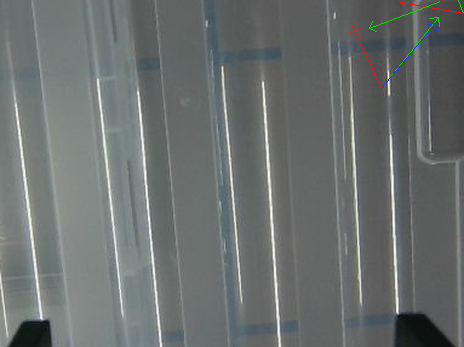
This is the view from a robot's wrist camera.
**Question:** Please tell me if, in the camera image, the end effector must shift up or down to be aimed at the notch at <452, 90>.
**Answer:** Shift up, then it points at the notch at <452, 90>.

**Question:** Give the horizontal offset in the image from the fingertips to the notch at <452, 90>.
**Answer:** 8.5 in right, roughly.

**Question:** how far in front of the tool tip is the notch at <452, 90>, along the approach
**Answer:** I'd say 12.5 in.

